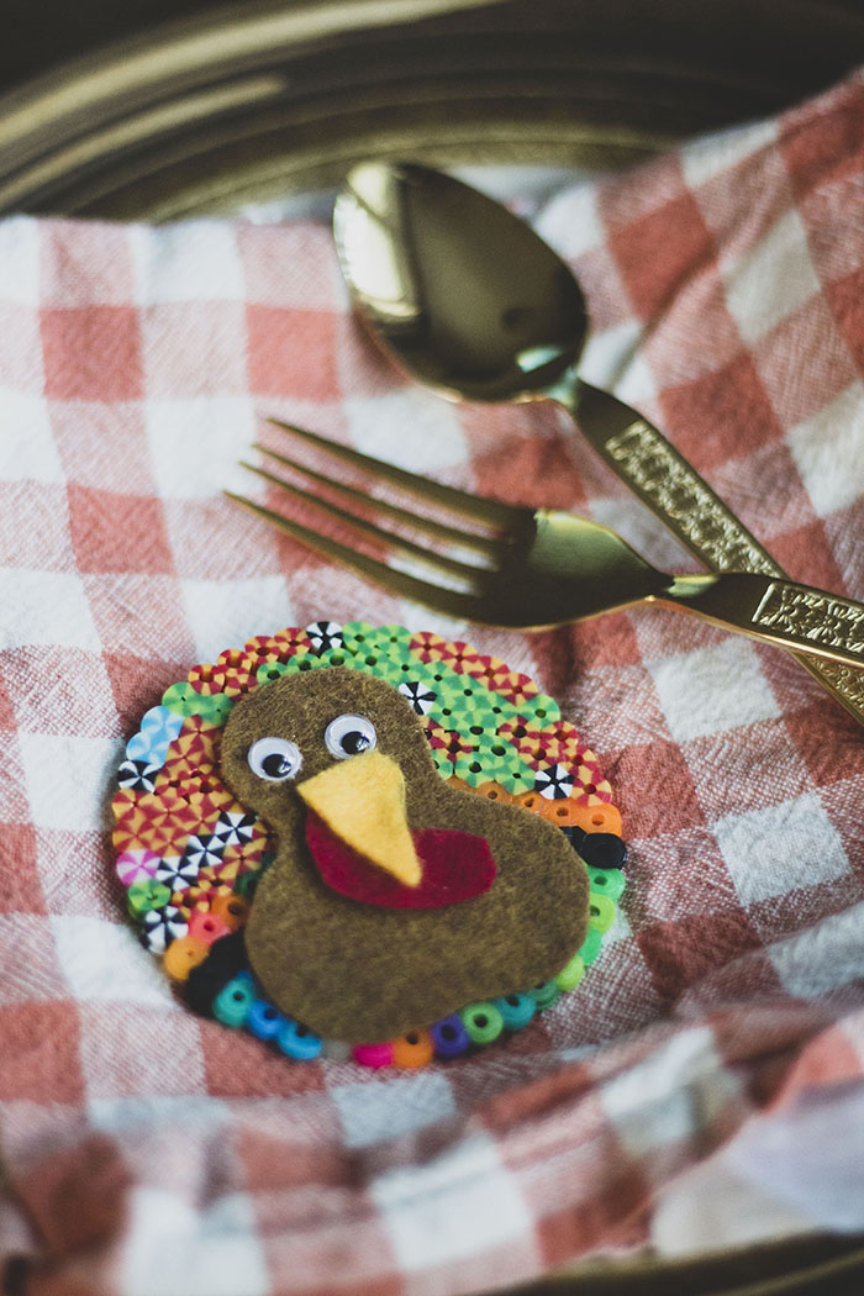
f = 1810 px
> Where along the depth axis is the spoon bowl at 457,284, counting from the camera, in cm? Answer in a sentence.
The spoon bowl at 457,284 has a depth from the camera of 32.3 cm.
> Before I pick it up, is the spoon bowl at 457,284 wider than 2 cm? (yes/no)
yes
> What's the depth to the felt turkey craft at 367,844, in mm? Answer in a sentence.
Relative to the camera, the felt turkey craft at 367,844 sits at a depth of 245 mm.
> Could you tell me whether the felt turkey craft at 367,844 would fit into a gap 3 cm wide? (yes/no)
no
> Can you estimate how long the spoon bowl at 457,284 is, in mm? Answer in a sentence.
The estimate for the length of the spoon bowl at 457,284 is 53 mm.
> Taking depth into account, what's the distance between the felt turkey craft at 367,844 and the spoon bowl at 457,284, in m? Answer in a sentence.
The distance separating the felt turkey craft at 367,844 and the spoon bowl at 457,284 is roughly 0.121 m.
